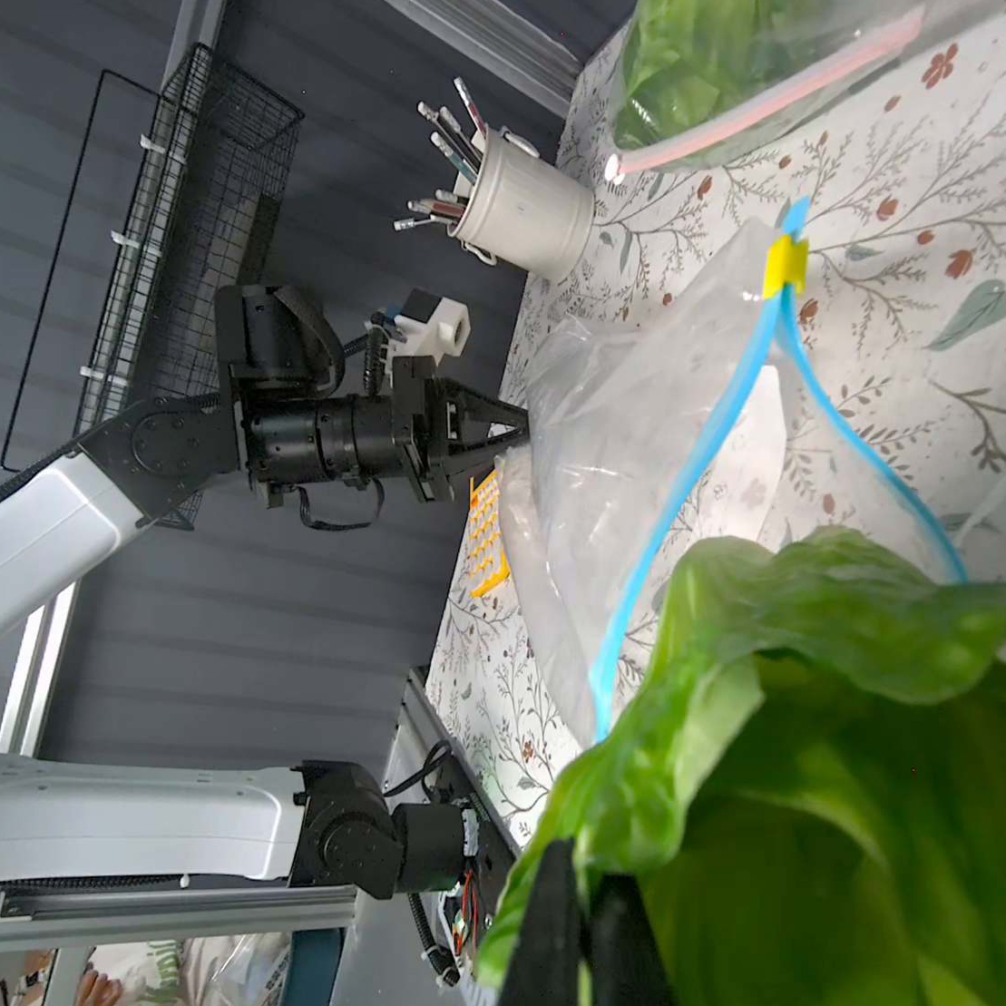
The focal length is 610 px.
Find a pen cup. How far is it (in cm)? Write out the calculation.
Position in the image: (532, 209)
Endpoints: (472, 189), (588, 235)
Span in the image = sqrt((588 - 472)^2 + (235 - 189)^2) = 125 px
Physical span ≈ 11.1 cm
Distance = focal length * physical span / span in the image = 610 * 11.1 / 125 = 54.2 cm
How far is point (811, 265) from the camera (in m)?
0.325
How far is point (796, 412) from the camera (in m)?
0.306
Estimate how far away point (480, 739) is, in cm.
56.1
